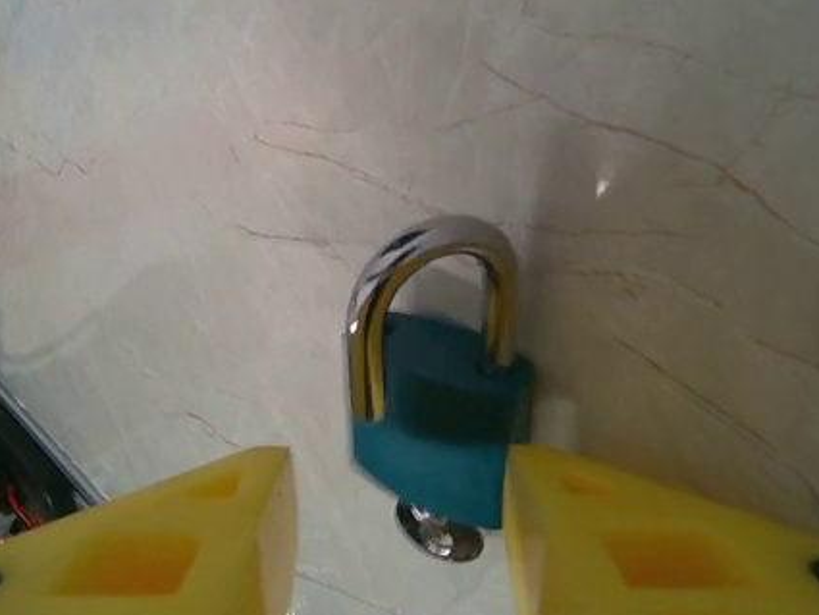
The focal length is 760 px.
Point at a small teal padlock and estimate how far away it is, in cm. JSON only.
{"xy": [440, 390], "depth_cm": 9.1}
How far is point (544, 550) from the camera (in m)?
0.07
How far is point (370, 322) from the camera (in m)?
0.09
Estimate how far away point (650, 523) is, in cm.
7.0
